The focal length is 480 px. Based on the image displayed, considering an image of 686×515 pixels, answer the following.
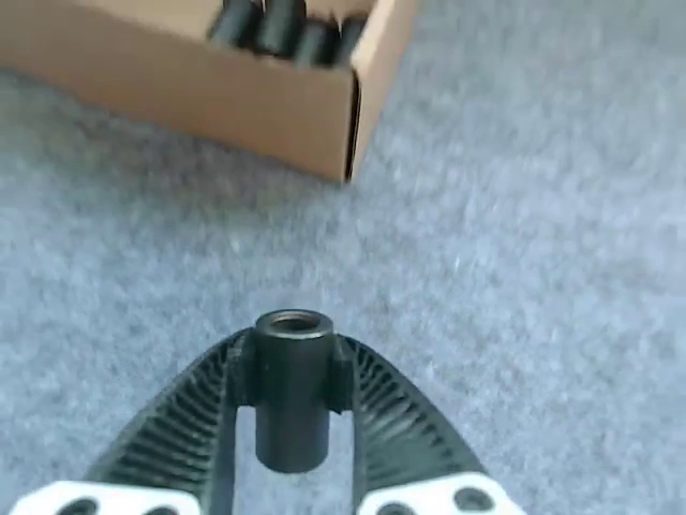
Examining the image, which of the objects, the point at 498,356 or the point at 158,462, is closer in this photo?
the point at 158,462

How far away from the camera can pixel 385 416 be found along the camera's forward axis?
9.4 centimetres

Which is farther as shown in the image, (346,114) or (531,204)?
(531,204)

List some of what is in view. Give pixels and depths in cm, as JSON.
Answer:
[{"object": "black sleeve", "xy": [292, 413], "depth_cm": 11.3}]

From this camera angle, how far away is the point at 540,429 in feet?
0.58

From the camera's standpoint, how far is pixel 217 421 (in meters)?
0.09

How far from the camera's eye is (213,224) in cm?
20.5

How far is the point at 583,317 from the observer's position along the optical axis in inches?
7.64

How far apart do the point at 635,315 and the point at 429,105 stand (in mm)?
128

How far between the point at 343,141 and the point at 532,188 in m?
0.09

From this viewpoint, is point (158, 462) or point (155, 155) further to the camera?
point (155, 155)

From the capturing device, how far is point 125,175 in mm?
214

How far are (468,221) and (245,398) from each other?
131 mm

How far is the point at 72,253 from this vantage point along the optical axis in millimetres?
199

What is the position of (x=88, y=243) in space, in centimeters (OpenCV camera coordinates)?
(-10.9, -0.6, 20.1)

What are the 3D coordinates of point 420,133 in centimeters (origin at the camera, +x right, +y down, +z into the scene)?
(3.2, -5.8, 22.5)

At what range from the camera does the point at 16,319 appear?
18.7cm

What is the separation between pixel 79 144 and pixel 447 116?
169 mm
